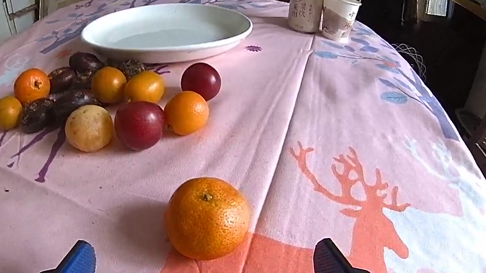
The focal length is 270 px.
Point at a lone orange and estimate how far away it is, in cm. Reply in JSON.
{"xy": [207, 224], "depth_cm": 12.9}
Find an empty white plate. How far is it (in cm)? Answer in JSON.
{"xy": [166, 32], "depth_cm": 40.7}
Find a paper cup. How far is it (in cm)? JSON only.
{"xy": [339, 16], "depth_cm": 38.5}
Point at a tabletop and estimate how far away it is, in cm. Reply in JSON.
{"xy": [293, 112], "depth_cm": 25.5}
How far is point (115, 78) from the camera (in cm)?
24.7
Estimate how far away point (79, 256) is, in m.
0.096
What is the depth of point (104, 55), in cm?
30.5
